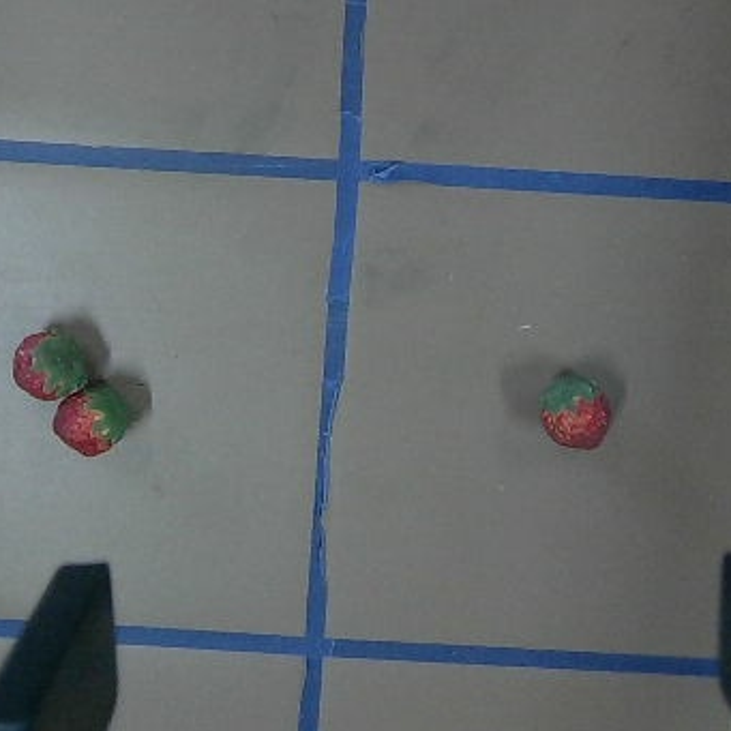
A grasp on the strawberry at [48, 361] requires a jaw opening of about 33 millimetres.
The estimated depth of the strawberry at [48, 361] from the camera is 448 millimetres.
